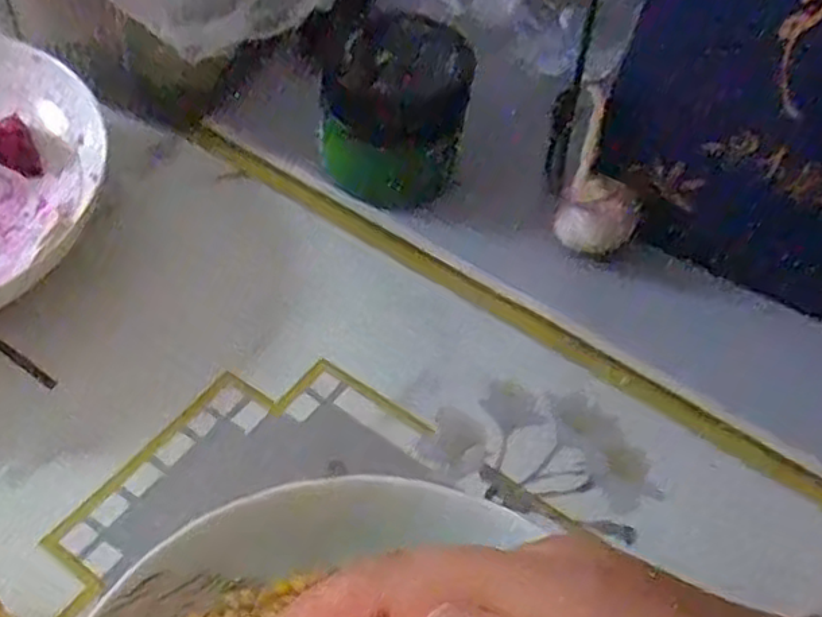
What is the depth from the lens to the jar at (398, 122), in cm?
41.7
